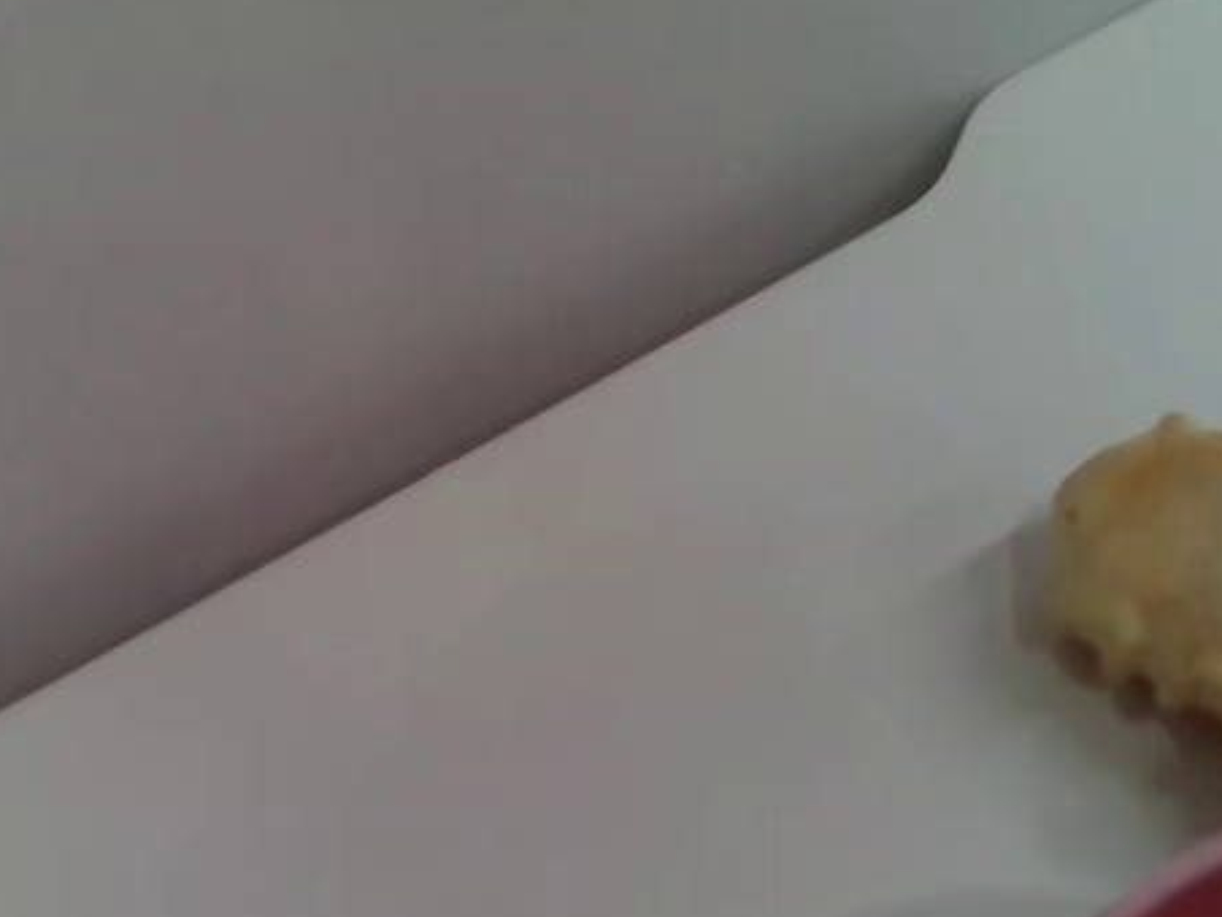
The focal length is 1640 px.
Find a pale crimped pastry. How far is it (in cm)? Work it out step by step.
Position in the image: (1207, 591)
Edges: (1176, 415), (1176, 718)
Size in the image = 718 − 415 = 303 px
Physical size ≈ 6.7 cm
Depth = focal length × physical size ÷ size in the image = 1640 × 6.7 ÷ 303 = 36.3 cm
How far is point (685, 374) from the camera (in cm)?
44.3
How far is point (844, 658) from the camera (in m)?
0.38
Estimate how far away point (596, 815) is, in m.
0.36
